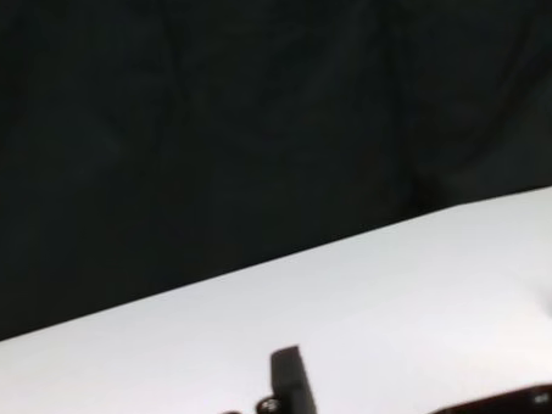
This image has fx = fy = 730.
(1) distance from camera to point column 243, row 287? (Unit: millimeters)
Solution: around 554 millimeters
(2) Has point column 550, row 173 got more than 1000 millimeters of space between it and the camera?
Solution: no
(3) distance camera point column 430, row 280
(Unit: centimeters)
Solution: around 48.8 centimeters
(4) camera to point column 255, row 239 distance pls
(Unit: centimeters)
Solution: around 58.5 centimeters
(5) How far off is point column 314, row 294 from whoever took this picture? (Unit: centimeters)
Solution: around 51.1 centimeters
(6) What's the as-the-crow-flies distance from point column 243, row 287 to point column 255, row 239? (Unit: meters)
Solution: around 0.048 meters
